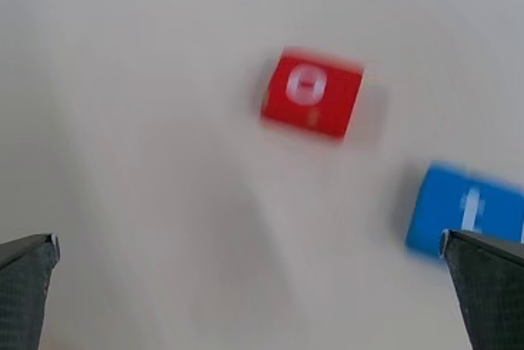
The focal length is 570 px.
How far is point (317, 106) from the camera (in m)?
0.206
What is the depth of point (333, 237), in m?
0.186
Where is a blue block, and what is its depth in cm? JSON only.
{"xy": [456, 199], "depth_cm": 18.1}
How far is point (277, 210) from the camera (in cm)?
19.3
